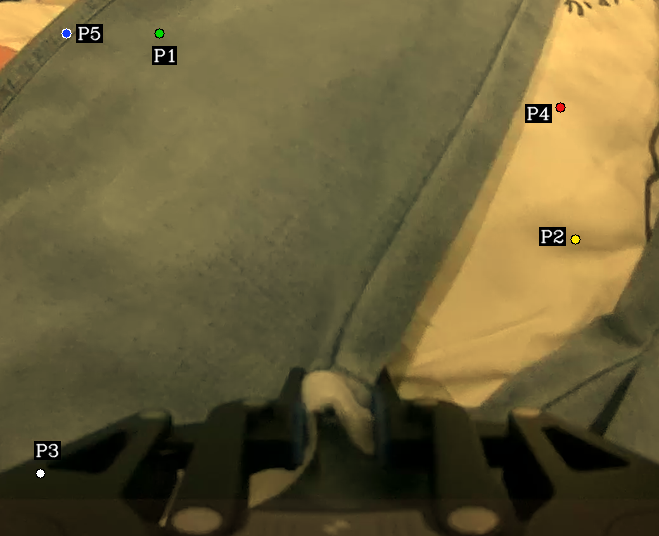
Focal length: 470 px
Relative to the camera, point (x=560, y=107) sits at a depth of 17.8 cm.
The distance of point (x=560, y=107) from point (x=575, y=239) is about 6.2 cm.
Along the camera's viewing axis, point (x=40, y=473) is 6.5 cm out.
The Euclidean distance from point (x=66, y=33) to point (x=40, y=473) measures 22.3 cm.
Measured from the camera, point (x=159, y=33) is 20.2 cm away.
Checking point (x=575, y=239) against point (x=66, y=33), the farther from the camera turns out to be point (x=66, y=33).
